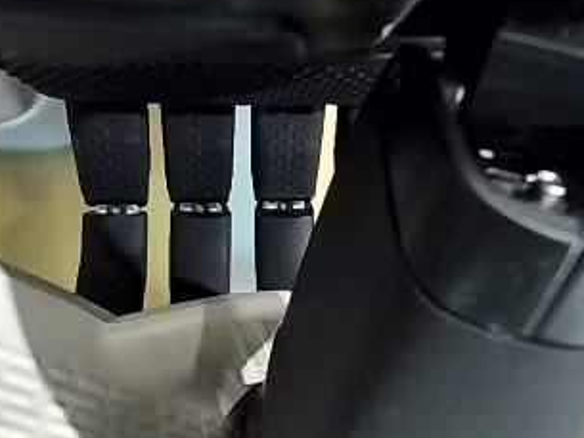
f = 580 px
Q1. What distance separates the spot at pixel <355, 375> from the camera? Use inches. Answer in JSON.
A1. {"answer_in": 2.6}

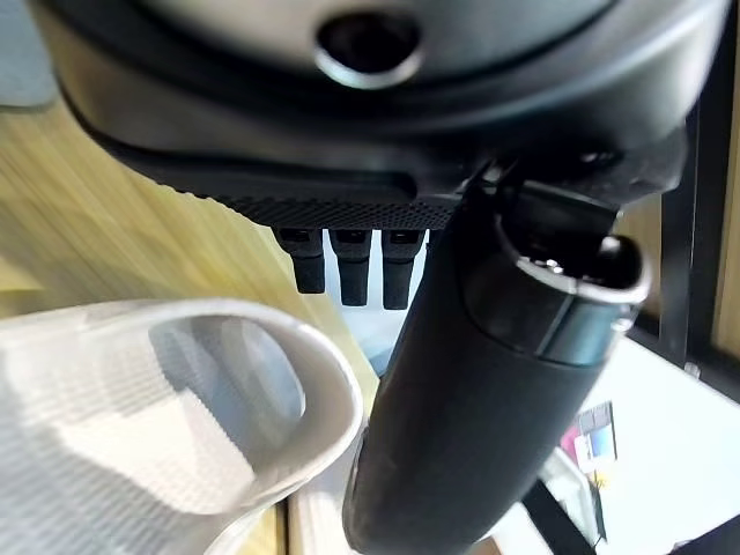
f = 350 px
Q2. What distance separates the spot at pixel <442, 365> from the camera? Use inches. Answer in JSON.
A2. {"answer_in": 2.6}

